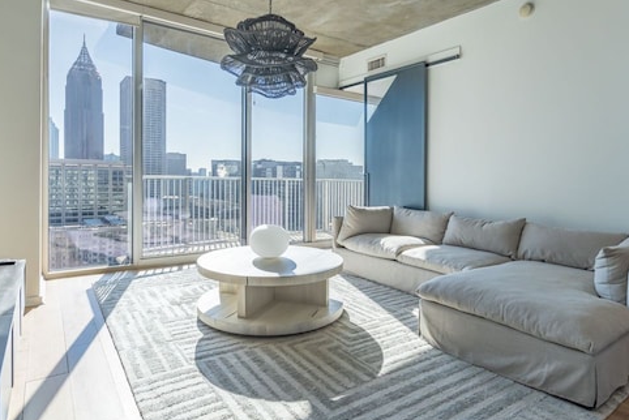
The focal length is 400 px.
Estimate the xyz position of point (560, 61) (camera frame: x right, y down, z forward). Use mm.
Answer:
(2227, -1345, 3505)

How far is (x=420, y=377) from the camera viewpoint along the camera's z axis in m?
2.16

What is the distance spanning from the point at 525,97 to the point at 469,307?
249 centimetres

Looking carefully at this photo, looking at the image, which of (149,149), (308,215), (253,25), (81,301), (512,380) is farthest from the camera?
(308,215)

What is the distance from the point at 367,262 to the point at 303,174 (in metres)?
2.13

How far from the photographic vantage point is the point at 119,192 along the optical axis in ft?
14.3

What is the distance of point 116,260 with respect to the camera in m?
4.41

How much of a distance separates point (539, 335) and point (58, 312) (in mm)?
3306

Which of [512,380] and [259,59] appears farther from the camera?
[259,59]

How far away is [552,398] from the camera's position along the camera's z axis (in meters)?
1.98

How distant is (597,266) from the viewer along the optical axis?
233cm

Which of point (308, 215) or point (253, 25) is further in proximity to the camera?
point (308, 215)

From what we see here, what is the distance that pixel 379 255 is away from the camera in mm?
3977

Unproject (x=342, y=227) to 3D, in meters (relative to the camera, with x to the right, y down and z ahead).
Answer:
(0.32, 0.20, 4.57)

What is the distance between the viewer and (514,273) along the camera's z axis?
270 cm

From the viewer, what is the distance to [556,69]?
353 centimetres

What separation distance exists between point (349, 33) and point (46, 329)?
4.38m

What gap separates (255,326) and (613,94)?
11.1ft

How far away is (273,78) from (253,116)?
2.13m

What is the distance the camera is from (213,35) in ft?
15.7

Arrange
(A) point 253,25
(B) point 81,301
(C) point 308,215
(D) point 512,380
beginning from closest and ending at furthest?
(D) point 512,380 < (A) point 253,25 < (B) point 81,301 < (C) point 308,215

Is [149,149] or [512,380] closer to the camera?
[512,380]

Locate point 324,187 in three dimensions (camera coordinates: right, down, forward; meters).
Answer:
(0.16, -0.38, 6.31)
